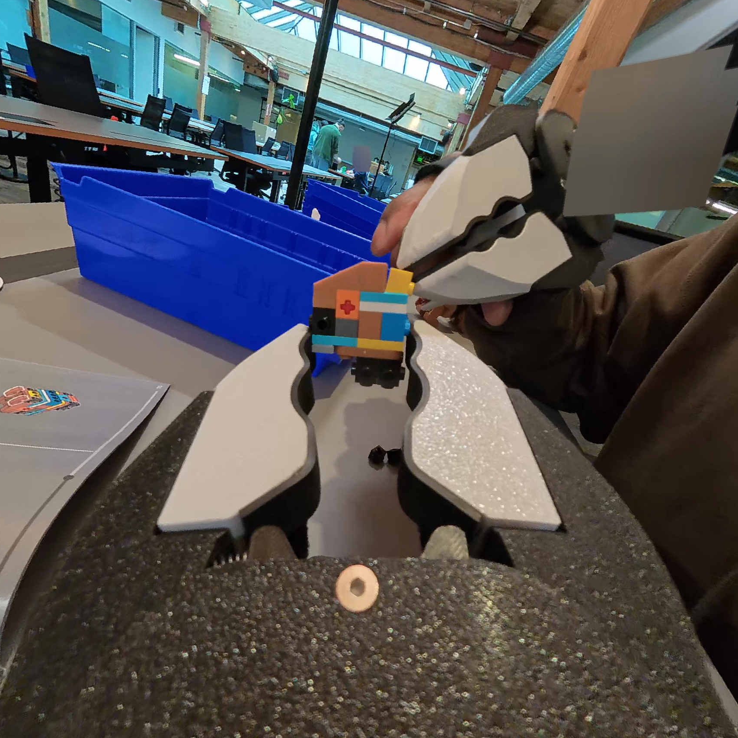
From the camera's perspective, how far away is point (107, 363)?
25.5cm

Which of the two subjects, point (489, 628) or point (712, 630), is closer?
point (489, 628)

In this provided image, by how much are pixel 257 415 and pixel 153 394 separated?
0.643 feet

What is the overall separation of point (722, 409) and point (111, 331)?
1.518 feet

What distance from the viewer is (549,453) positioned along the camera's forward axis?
0.077 m

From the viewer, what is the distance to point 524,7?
3823 millimetres

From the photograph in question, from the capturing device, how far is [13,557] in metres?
0.117

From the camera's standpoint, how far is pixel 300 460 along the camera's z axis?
7.4cm

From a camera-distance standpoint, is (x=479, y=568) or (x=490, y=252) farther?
(x=490, y=252)

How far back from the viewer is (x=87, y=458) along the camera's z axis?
16.0cm

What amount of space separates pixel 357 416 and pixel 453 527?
240 mm

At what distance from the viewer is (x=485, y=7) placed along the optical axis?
440.3cm

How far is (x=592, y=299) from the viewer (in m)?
0.359

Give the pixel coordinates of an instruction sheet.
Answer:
(35, 421)

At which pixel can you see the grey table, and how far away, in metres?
(80, 322), 0.284 metres

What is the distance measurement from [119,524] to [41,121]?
2.286m

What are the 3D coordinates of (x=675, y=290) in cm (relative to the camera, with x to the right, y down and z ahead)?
(26.7, -7.0, 30.8)

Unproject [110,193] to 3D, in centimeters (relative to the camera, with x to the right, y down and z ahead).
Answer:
(-22.0, -14.9, 28.2)

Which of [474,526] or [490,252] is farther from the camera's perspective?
[490,252]
